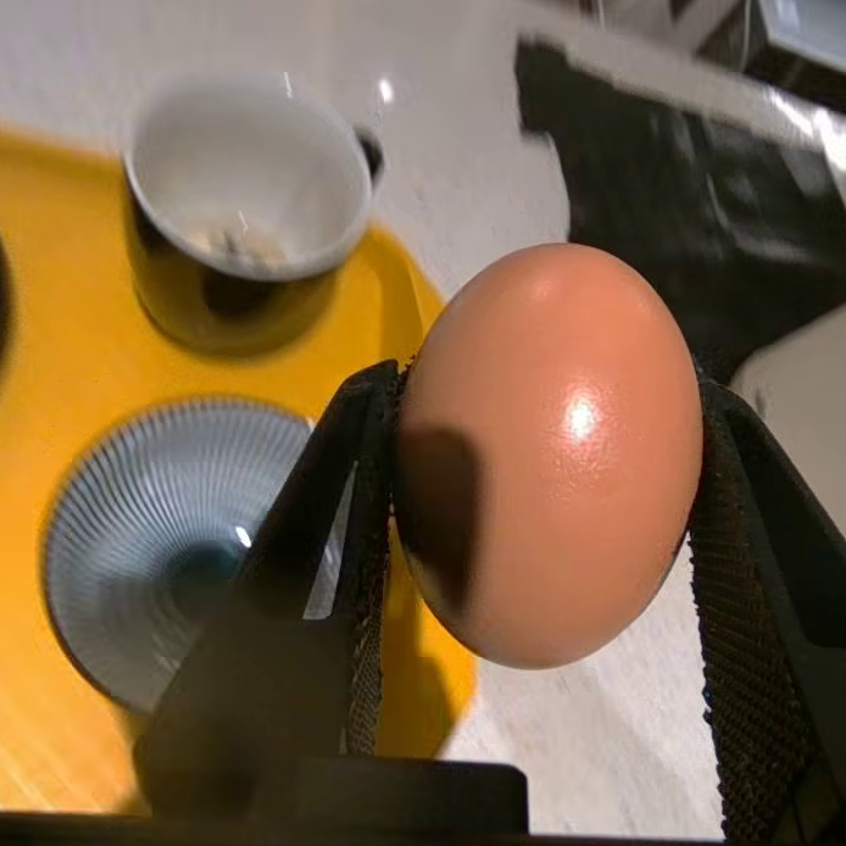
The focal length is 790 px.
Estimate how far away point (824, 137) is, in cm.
59.4
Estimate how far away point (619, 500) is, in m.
0.101
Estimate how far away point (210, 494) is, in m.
0.274
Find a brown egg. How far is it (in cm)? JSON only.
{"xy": [551, 398], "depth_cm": 10.0}
